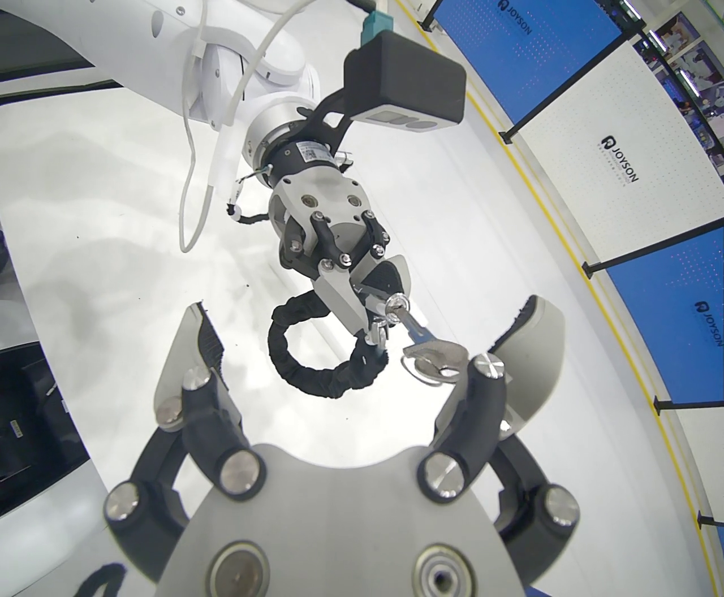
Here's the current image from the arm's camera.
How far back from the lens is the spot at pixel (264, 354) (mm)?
472 millimetres.
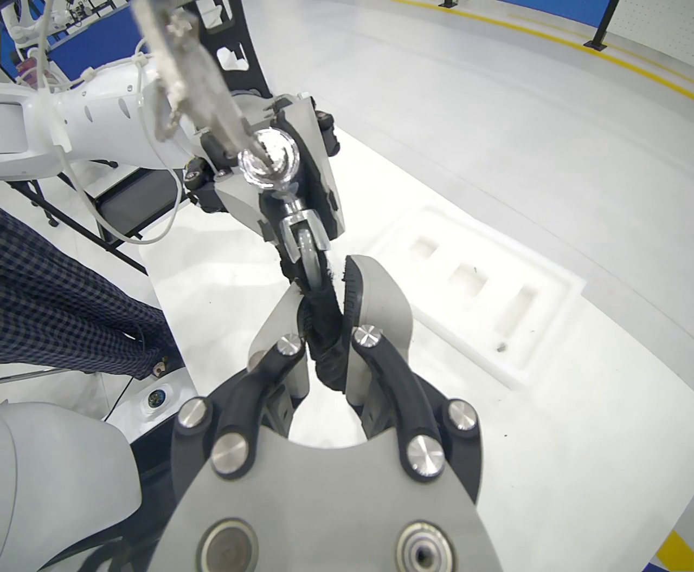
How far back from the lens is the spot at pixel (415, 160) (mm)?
1455 millimetres.
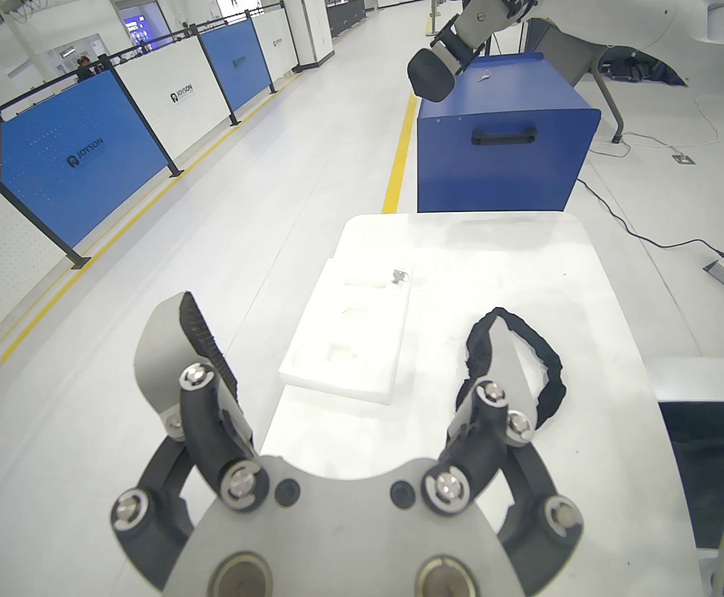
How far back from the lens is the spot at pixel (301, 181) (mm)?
2294 millimetres.
